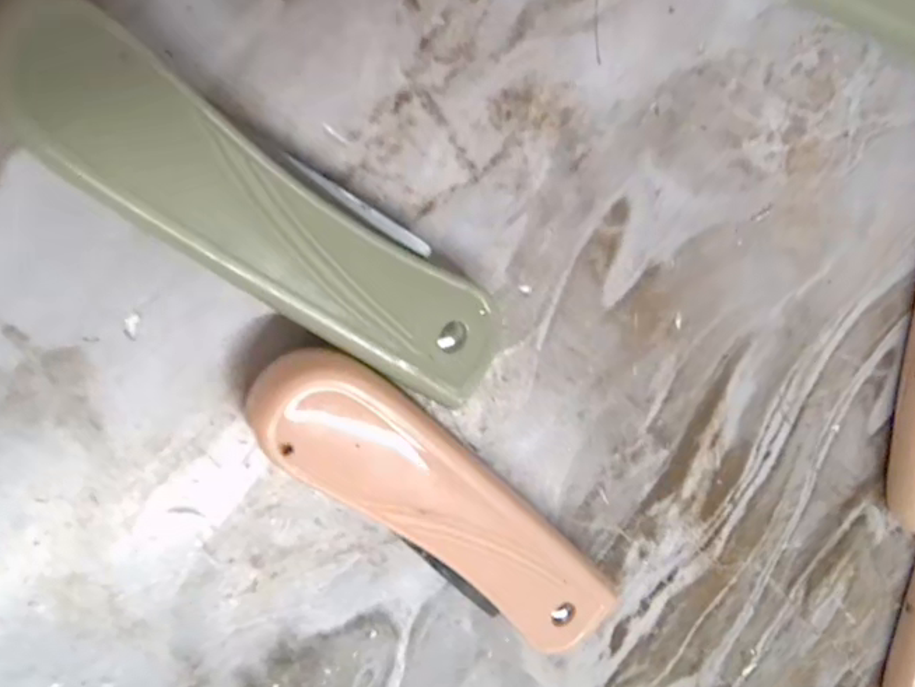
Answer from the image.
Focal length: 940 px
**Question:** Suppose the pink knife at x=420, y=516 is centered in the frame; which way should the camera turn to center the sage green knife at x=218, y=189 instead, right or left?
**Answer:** left

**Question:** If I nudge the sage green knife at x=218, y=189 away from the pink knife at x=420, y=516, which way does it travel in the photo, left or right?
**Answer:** left

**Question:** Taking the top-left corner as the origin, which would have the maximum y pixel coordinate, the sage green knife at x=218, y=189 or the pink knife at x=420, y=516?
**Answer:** the pink knife

